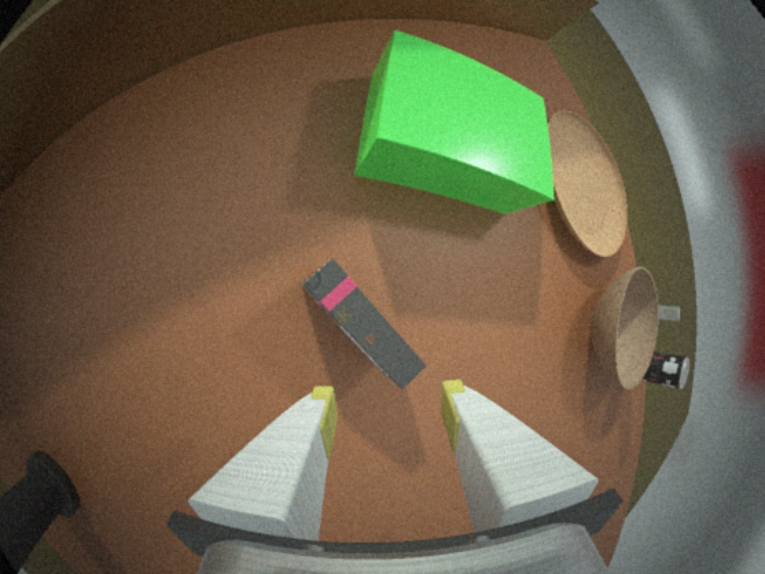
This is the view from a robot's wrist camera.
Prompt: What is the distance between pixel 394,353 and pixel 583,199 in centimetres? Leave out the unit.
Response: 36.9

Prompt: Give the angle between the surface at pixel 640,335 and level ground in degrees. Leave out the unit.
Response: 60

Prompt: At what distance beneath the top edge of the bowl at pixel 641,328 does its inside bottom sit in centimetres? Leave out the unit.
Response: 6.5

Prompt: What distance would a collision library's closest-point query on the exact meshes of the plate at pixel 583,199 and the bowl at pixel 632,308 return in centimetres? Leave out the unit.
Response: 3.3

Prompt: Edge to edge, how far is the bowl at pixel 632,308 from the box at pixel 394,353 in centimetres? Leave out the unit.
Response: 26.6

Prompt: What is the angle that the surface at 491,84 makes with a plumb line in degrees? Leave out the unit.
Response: 90

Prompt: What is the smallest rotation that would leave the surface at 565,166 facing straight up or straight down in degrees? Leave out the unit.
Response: 0

